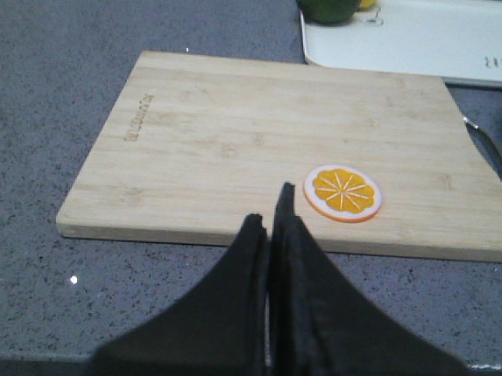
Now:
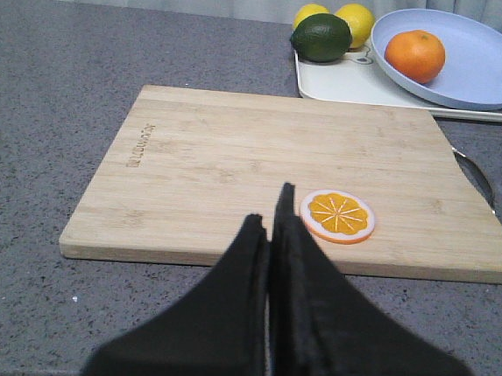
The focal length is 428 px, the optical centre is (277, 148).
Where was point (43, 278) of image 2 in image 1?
[41, 258]
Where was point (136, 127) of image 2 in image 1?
[134, 97]
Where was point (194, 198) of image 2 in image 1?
[195, 175]
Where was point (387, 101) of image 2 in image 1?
[397, 68]
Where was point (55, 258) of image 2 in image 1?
[53, 237]
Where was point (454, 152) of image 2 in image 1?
[466, 123]
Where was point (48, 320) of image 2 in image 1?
[47, 302]
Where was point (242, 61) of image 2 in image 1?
[245, 23]
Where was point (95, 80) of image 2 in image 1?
[92, 45]
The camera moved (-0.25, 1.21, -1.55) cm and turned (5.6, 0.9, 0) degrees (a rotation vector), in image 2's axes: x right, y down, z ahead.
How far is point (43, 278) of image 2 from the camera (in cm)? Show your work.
Match in image 1: (41, 258)
Lens distortion: small
Without the rotation = (41, 258) rotated by (-5.6, -0.9, 0) degrees = (25, 305)
Parallax in y = 305 - 278 = 27 px
Pixels from centre = 305 - 148 = 157 px
Depth = (focal length * move down - pixels from centre * move ahead) / parallax = (428 * 1.21 - 157 * (-1.55)) / 27 = (517.88 - (-243.35)) / 27 = 761.23 / 27 = 28.2 cm
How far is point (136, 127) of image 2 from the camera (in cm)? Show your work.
Match in image 1: (134, 97)
Lens distortion: small
Without the rotation = (134, 97) rotated by (-5.6, -0.9, 0) degrees = (127, 139)
Parallax in y = 139 - 127 = 12 px
Pixels from centre = 139 - 148 = -9 px
Depth = (focal length * move down - pixels from centre * move ahead) / parallax = (428 * 1.21 - (-9) * (-1.55)) / 12 = (517.88 - 13.95) / 12 = 503.93 / 12 = 42.0 cm
